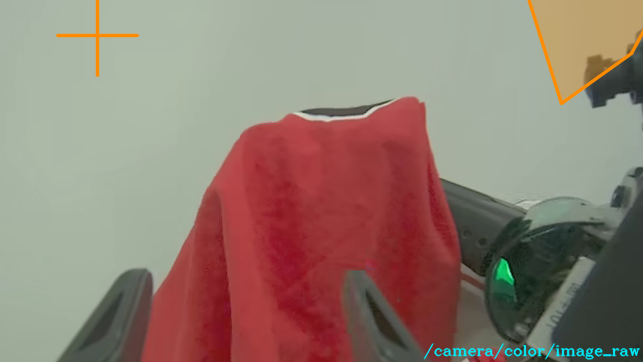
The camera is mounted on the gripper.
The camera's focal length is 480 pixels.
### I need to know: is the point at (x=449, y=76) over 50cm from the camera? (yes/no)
yes

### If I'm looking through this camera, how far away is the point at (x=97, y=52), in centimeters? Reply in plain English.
The depth of the point at (x=97, y=52) is 57.6cm.

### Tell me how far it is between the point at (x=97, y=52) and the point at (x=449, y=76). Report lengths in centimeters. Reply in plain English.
The Euclidean distance from the point at (x=97, y=52) to the point at (x=449, y=76) measures 64.4cm.

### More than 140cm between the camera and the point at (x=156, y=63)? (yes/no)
no

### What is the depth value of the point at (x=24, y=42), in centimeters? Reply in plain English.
The camera sees the point at (x=24, y=42) at a depth of 52.3cm.

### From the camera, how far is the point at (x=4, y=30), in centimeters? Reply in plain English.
Along the camera's viewing axis, the point at (x=4, y=30) is 50.7cm out.

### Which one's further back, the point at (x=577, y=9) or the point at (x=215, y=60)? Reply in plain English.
Of the point at (x=577, y=9) and the point at (x=215, y=60), the one farther from the camera is the point at (x=577, y=9).

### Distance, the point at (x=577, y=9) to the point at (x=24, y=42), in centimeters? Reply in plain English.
The point at (x=577, y=9) and the point at (x=24, y=42) sit about 106.6cm from each other.

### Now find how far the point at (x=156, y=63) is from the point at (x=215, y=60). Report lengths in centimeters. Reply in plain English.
The Euclidean distance from the point at (x=215, y=60) to the point at (x=156, y=63) measures 8.8cm.

